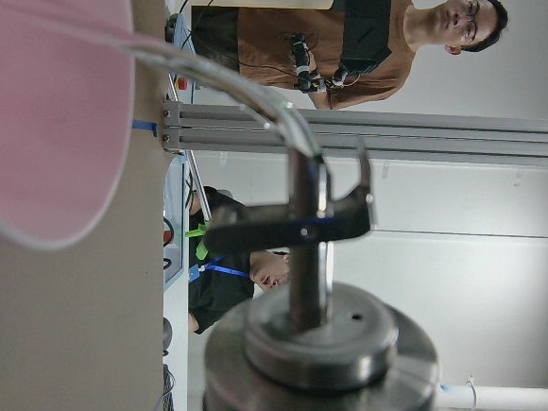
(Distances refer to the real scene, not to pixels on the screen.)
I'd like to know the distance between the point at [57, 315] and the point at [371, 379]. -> 26.2 cm
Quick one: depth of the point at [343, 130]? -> 57.1 cm
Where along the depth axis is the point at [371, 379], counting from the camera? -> 15.9 cm
